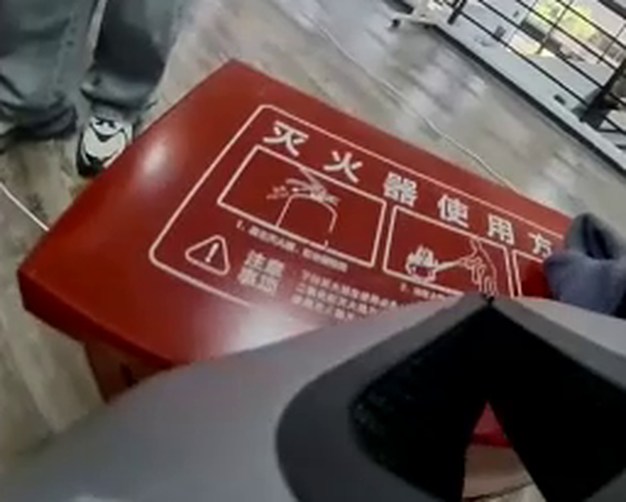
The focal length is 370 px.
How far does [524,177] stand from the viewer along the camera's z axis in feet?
4.795

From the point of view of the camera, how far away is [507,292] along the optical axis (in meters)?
0.206

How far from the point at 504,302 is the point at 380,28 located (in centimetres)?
240.0

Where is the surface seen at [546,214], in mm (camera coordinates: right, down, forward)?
(186, -20, 265)

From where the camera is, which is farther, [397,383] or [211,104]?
[211,104]

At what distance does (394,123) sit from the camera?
137.1 cm

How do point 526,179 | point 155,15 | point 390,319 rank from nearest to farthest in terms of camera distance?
point 390,319
point 155,15
point 526,179

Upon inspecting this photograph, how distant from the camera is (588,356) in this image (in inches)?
2.56

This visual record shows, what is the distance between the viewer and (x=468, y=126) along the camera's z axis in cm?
158.8

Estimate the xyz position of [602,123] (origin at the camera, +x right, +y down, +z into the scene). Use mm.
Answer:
(2212, -890, 2155)

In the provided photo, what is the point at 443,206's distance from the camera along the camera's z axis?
235mm

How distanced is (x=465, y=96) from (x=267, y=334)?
2.040 meters

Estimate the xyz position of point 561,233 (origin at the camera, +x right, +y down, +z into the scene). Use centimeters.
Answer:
(19.2, -0.2, 25.5)

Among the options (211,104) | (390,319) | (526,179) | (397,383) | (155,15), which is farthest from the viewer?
(526,179)

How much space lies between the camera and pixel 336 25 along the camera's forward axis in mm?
1803

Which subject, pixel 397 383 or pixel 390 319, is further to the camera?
pixel 390 319

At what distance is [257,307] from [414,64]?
204.7 cm

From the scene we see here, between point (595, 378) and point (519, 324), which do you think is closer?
point (595, 378)

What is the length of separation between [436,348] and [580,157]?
2479mm

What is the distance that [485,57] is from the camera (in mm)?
2345

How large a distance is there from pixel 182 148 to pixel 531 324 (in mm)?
184

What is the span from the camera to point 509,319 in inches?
3.61

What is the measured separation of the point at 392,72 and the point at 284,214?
68.55 inches
